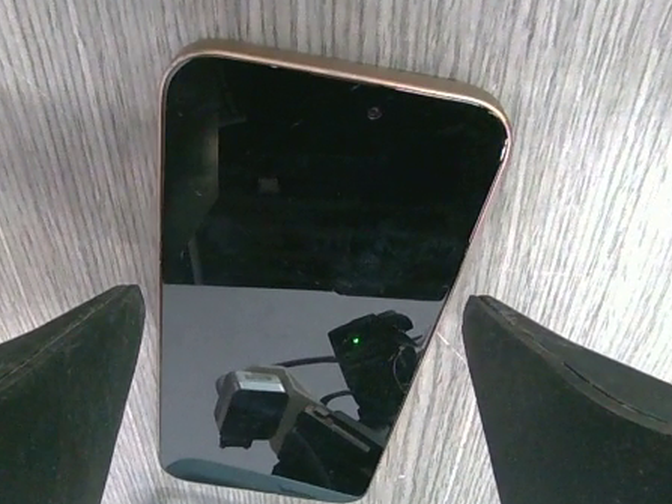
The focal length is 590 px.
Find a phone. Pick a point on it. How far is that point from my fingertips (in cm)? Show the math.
Where the fingertips would meet: at (300, 311), depth ≈ 14.9 cm
Phone: at (328, 184), depth ≈ 14.0 cm
Ahead = object depth - fingertip depth = 14.0 - 14.9 = -0.9 cm
Right of the fingertips ≈ 0.7 cm
Down from the fingertips ≈ -3.1 cm
Straight-line distance = √(ahead² + right² + down²) = √((-0.9)² + 0.7² + (-3.1)²) = 3.3 cm
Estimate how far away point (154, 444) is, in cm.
21.6
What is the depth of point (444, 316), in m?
0.17
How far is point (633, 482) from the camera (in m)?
0.07
